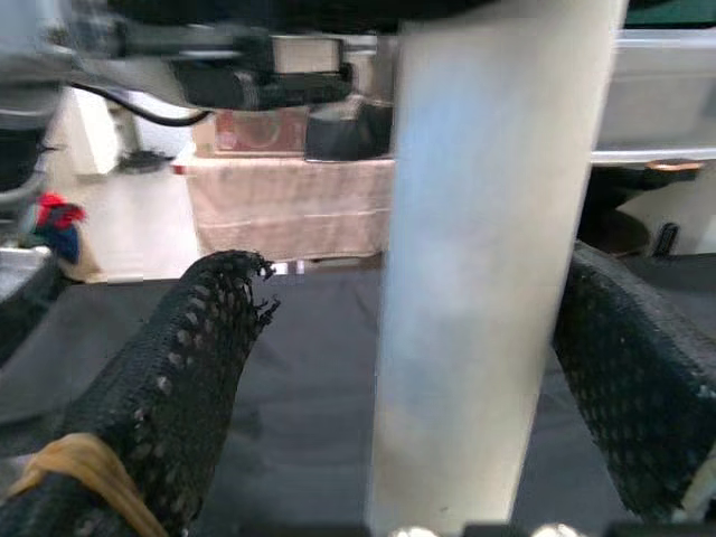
> is the spot at pixel (x=308, y=178) closer than 40 centimetres to the camera
(yes/no)
no
> Need depth of the spot at pixel (x=574, y=250) from the camera. A rough figure will do.
8 centimetres
> State how much farther from the camera the spot at pixel (x=304, y=246) is than the spot at pixel (x=568, y=288). A rough figure will do.
88 centimetres
> The spot at pixel (x=442, y=81) and the spot at pixel (x=434, y=510): which is further from the camera?
the spot at pixel (x=434, y=510)
